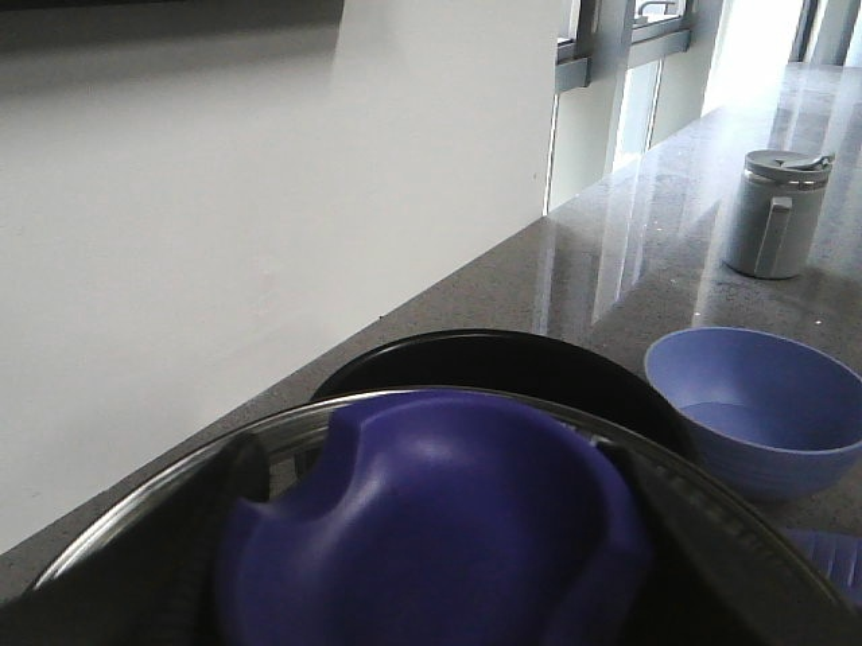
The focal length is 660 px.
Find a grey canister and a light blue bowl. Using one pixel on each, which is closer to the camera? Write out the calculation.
Grey canister: pixel (783, 187), depth ≈ 69.3 cm
Light blue bowl: pixel (771, 407), depth ≈ 50.6 cm
Depths: 50.6 < 69.3
Closer: light blue bowl
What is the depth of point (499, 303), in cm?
67.9
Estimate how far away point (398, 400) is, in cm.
10.7
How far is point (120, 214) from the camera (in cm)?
39.3
